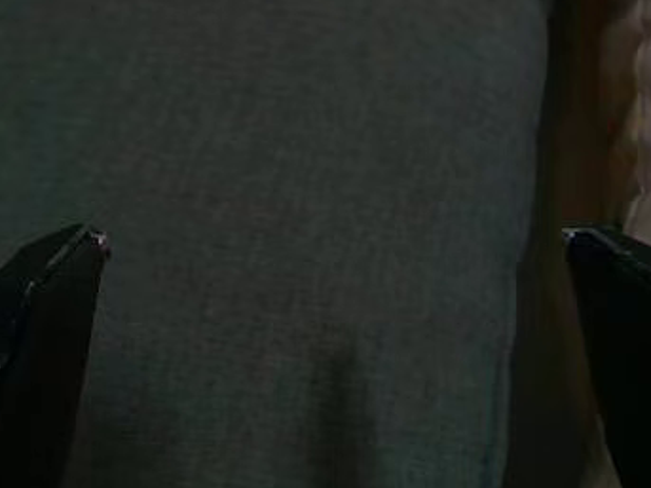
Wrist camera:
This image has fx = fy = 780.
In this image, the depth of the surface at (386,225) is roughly 23.7 cm.
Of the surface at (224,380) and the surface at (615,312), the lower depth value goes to the surface at (615,312).
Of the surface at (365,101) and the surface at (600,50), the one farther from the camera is the surface at (600,50).
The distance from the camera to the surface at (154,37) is 25.4 cm.
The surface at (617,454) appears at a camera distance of 9.9 cm.
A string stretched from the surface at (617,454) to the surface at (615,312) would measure 1.7 cm.
